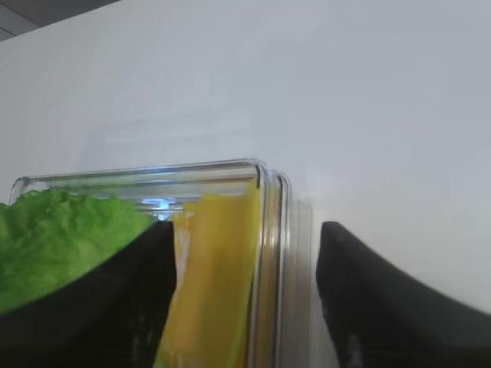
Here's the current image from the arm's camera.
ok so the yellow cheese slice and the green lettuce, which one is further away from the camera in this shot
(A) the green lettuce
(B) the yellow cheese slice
(A)
